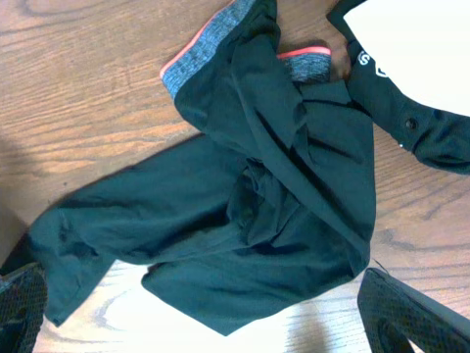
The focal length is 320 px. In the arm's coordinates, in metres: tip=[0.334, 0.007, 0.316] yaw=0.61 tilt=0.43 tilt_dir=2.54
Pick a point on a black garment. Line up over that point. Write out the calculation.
Black garment: at (463, 145)
Where the gripper would land: (243, 197)
Error right in the picture ~ 0.229 m
Error up in the picture ~ 0.060 m
Picture right, in the arm's axes = (cos(yaw), sin(yaw)) = (cos(0.61), sin(0.61)) = (0.820, 0.573)
Picture up, in the arm's axes = (-sin(yaw), cos(yaw)) = (-0.573, 0.820)
Move = error right * picture right + error up * picture up = 0.229 * (0.820, 0.573) + 0.060 * (-0.573, 0.820) = (0.153, 0.180) m
New position = tip + move = (0.334, 0.007) + (0.153, 0.180) = (0.487, 0.187) m
Distance to move = sqrt(0.153**2 + 0.180**2) = 0.236 m
Already lined up (within 0.02 m)? 0.236 >= 0.02, so no
